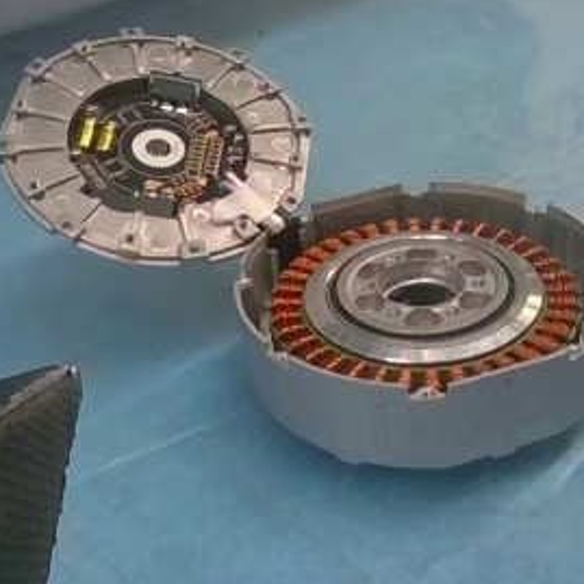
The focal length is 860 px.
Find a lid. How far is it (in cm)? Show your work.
Position in the image: (148, 146)
Edge pixels: (2, 128), (305, 169)
Apparent size = sqrt((305 - 2)^2 + (169 - 128)^2) = 306 px
Real size: about 8.8 cm
Depth = focal length * real size / apparent size = 860 * 8.8 / 306 = 24.7 cm
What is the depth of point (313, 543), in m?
0.187
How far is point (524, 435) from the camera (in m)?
0.188
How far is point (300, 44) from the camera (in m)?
0.469
